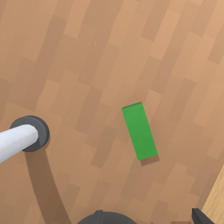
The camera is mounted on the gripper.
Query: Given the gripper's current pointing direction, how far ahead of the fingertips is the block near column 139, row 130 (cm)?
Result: About 28.6 centimetres.
